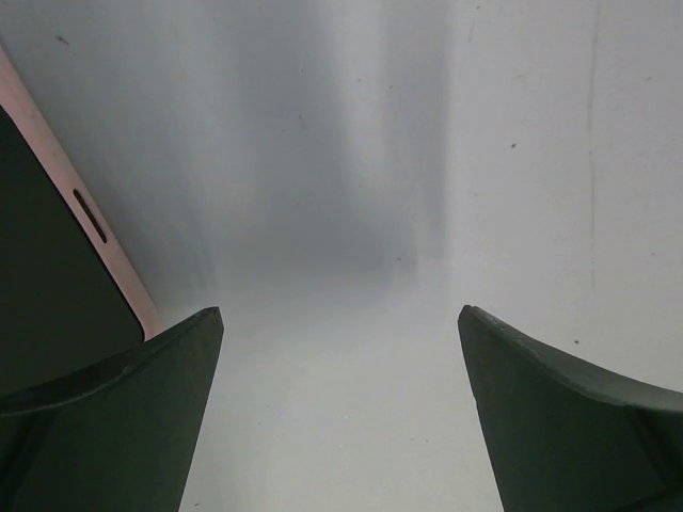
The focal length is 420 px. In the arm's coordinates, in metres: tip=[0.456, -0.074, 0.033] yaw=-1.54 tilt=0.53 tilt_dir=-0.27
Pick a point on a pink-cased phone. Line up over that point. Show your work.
Pink-cased phone: at (17, 104)
Spot straight below the gripper: (332, 285)
Offset right in the picture ≈ -0.093 m
Offset up in the picture ≈ 0.070 m
Picture right, in the arm's axes = (cos(yaw), sin(yaw)) = (cos(-1.54), sin(-1.54)) = (0.031, -1.000)
Picture up, in the arm's axes = (-sin(yaw), cos(yaw)) = (1.000, 0.031)
Move = offset right · picture right + offset up · picture up = -0.093 · (0.031, -1.000) + 0.070 · (1.000, 0.031) = (0.067, 0.095) m
Target = tip + move = (0.456, -0.074) + (0.067, 0.095) = (0.523, 0.021) m
Length of the move = √(0.067² + 0.095²) = 0.116 m
Lined up already (within 0.02 m)? 0.116 ≥ 0.02, so no
